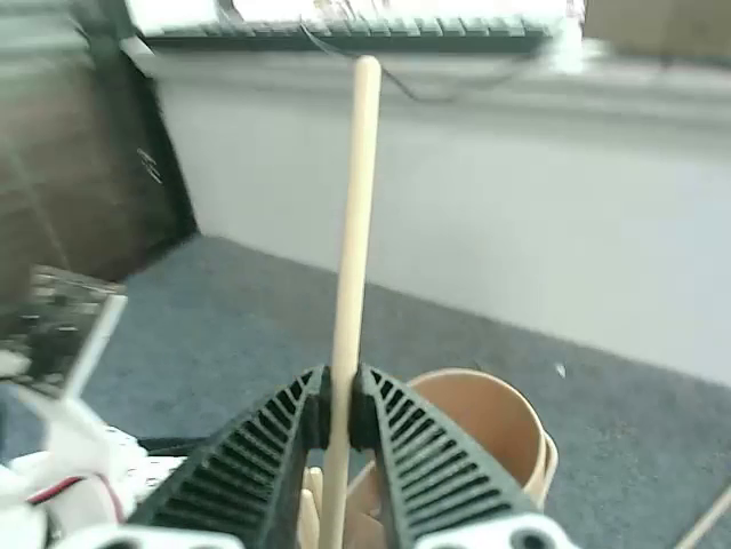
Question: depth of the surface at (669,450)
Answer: It's about 0.41 meters away.

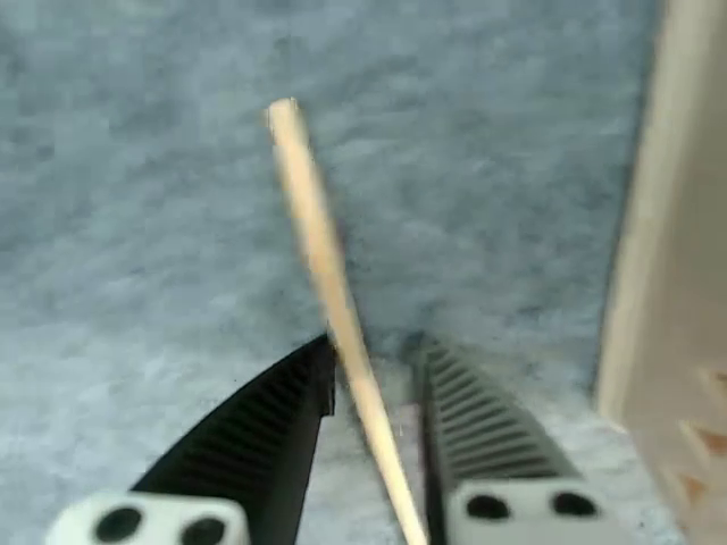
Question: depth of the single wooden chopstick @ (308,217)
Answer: It's about 0.09 meters away.

